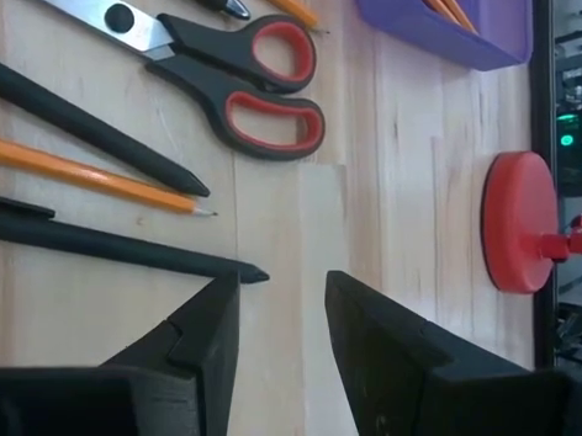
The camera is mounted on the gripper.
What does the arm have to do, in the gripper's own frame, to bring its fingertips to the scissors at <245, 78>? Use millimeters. Shift 12mm left, 51mm up and 107mm forward.
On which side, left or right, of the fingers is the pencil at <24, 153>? I'd say left.
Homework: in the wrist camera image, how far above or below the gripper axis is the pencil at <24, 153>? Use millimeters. Estimate: 29mm up.
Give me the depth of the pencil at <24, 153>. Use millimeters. The camera is 133mm from the pencil at <24, 153>.
